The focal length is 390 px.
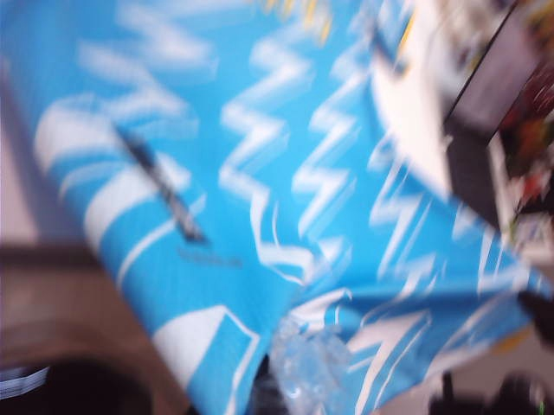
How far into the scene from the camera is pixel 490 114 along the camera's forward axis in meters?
0.763

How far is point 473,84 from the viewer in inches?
28.01

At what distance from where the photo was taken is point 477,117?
757 mm

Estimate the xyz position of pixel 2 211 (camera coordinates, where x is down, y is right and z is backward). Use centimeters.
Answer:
(0.1, -13.9, -19.5)

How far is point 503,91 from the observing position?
0.737 m

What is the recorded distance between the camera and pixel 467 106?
73.6cm

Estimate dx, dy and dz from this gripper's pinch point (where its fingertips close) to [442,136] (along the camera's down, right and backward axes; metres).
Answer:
(-0.167, 0.291, -0.606)

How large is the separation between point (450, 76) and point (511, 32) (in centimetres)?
13.6

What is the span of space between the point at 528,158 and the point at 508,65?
0.291 meters

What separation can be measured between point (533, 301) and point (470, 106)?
1.576 ft

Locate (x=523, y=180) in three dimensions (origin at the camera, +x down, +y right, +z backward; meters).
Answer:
(-0.065, 0.546, -0.903)

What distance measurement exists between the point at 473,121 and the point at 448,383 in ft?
1.620

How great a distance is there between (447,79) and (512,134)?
27.6 centimetres

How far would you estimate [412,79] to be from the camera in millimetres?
627

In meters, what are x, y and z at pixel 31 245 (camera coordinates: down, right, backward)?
(0.019, -0.130, -0.203)

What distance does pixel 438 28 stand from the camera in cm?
75.8

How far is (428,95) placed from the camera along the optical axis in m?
0.673

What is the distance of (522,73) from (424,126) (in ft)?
0.822

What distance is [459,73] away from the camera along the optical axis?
2.702ft
